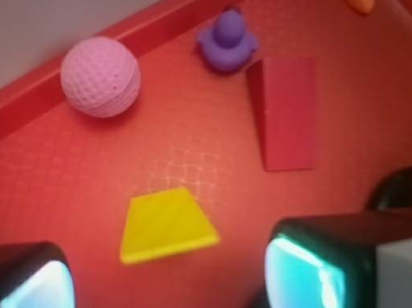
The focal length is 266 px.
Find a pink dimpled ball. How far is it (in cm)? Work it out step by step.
Position in the image: (100, 77)
Edge pixels: (60, 77), (141, 77)
Size in the image = 141 - 60 = 81 px
Real size ~ 3.7 cm
Depth = focal length * real size / size in the image = 266 * 3.7 / 81 = 12.2 cm
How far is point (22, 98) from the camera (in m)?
0.137
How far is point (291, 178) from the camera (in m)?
0.144
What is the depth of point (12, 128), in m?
0.144
